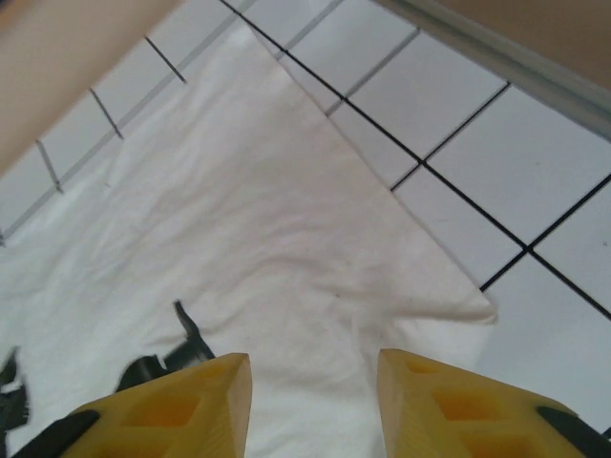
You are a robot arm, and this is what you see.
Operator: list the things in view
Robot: White cloth with dark markings, white tiles, yellow gripper fingers, and beige bars in the upper corners.
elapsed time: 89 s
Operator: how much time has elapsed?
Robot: 89 s have elapsed.
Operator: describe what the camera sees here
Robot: A wrinkled white cloth with some dark markings lies on white tiles with dark lines between them, with yellow gripper fingers at the bottom edge and blurry beige bars across the upper corners.
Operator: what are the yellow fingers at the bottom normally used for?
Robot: They're used for gripping and picking things up.
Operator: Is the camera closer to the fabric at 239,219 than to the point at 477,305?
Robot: no
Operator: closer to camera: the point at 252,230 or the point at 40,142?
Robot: the point at 252,230
